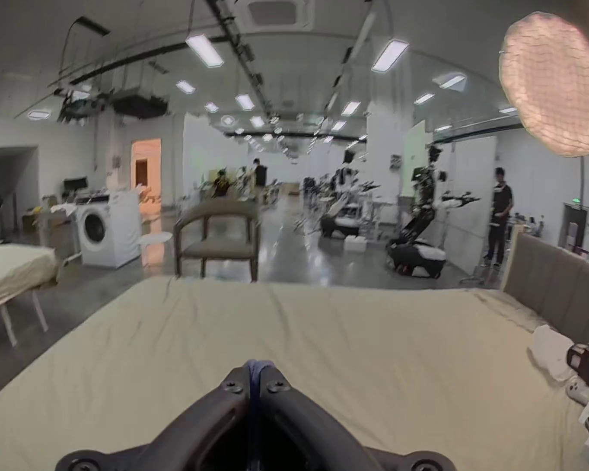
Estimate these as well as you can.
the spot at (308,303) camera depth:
91.9 centimeters
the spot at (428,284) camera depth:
248.8 centimeters
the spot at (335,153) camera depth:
775.3 centimeters
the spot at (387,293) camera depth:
105.5 centimeters
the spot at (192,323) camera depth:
70.9 centimeters
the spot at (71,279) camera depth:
181.0 centimeters
